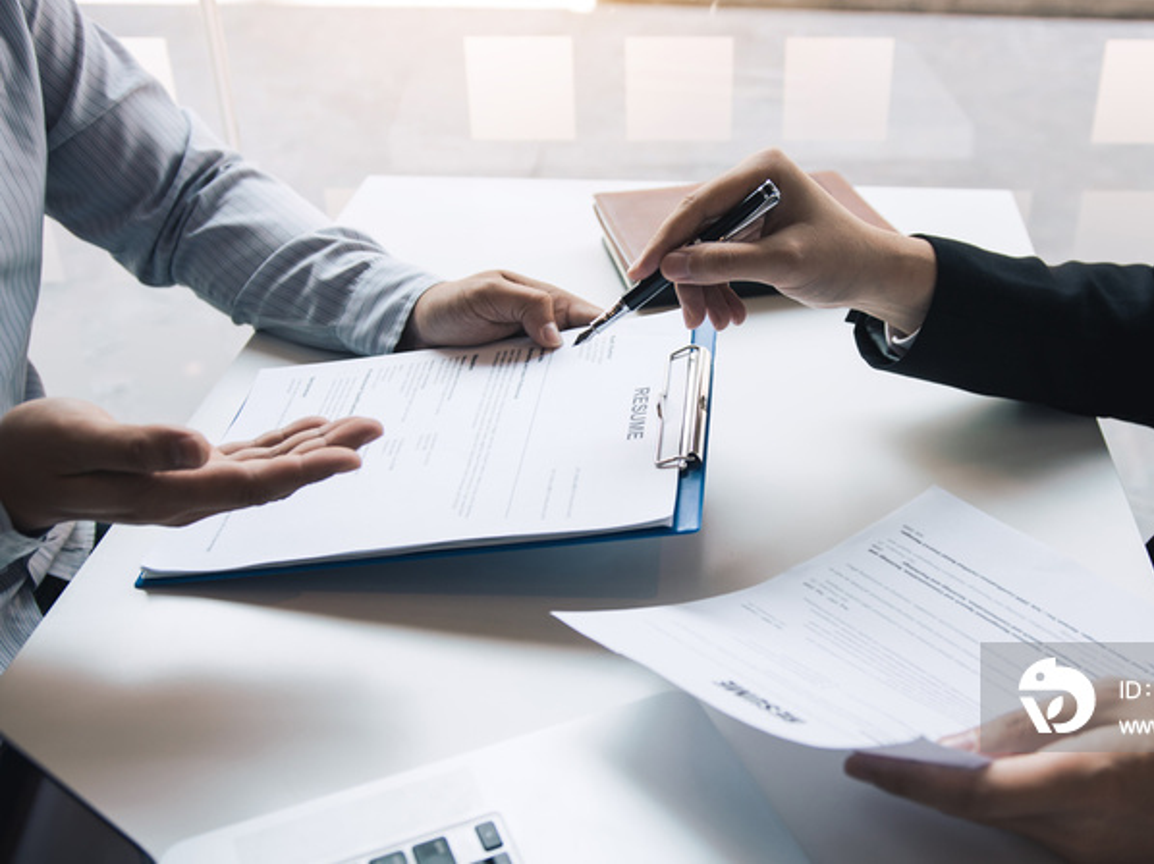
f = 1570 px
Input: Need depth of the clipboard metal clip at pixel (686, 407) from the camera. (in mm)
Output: About 835 millimeters.
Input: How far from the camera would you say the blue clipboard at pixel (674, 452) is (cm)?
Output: About 80.6 centimeters.
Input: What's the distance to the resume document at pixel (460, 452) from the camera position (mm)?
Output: About 821 millimeters.
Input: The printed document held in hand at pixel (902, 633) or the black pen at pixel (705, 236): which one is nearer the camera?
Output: The printed document held in hand.
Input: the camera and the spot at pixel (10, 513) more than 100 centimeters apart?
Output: Nope.
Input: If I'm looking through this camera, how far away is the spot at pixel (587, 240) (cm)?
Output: About 112.3 centimeters.
